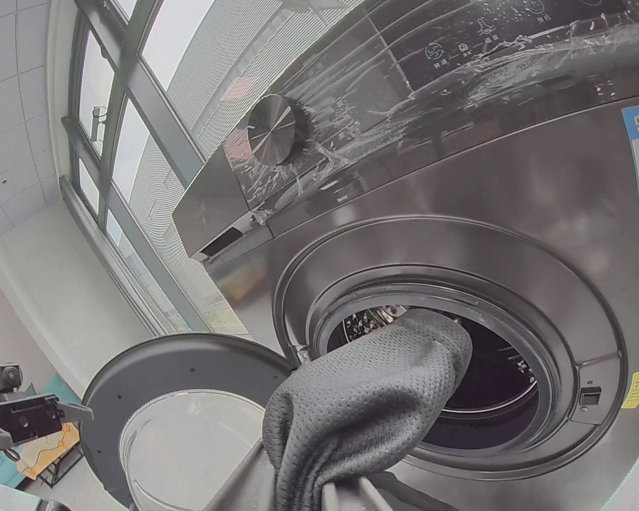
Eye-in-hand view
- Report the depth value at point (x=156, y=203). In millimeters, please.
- It's roughly 1798 mm from the lens.
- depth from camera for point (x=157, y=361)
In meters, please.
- The camera is 0.310 m from point (x=157, y=361).
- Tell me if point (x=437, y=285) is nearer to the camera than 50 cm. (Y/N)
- Y
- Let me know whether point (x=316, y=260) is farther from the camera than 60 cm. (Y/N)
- N
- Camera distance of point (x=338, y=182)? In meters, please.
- Close to 0.215 m.
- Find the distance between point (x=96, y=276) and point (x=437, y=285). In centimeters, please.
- I get 408.4 cm.
